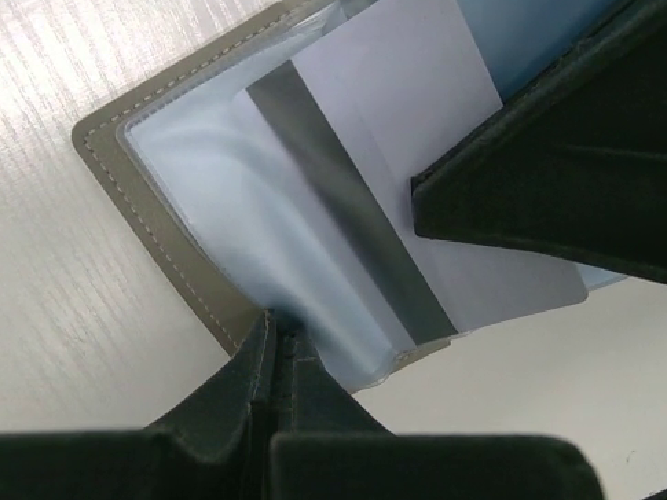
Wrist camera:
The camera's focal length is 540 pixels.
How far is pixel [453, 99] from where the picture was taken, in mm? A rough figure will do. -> approximately 126 millimeters
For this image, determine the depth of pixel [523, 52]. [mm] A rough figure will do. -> approximately 124 millimeters
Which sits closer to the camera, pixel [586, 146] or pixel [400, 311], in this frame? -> pixel [586, 146]
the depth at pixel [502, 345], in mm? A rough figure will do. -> approximately 168 millimeters
